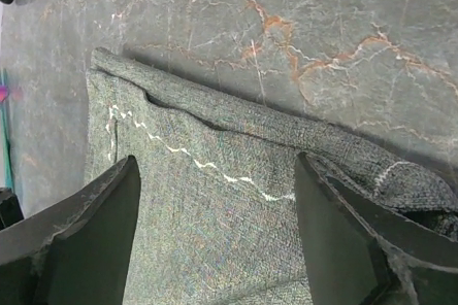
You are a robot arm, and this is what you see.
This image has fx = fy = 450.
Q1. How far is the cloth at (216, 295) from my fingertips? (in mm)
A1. 82 millimeters, roughly.

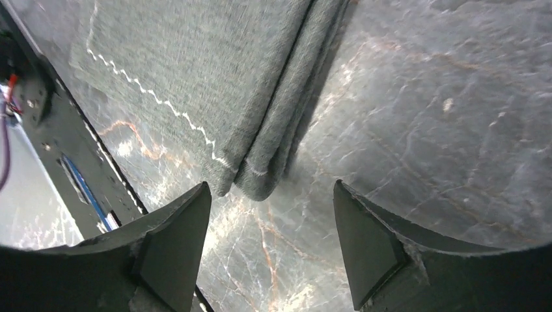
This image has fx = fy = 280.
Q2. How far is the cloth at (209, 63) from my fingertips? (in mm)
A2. 107 millimeters, roughly.

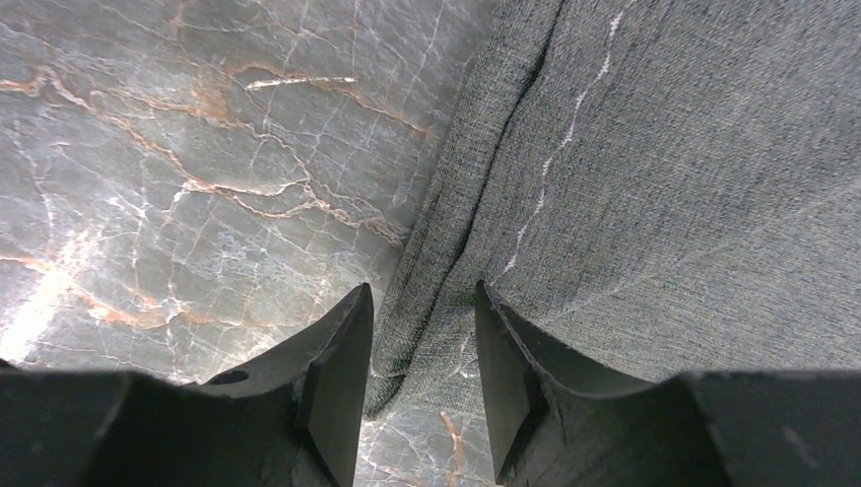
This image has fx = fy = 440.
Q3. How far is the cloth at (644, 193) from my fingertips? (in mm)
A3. 86 millimeters, roughly.

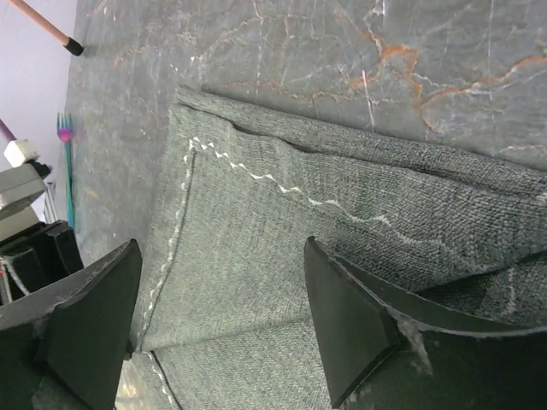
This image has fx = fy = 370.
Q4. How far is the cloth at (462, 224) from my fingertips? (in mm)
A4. 85 millimeters, roughly.

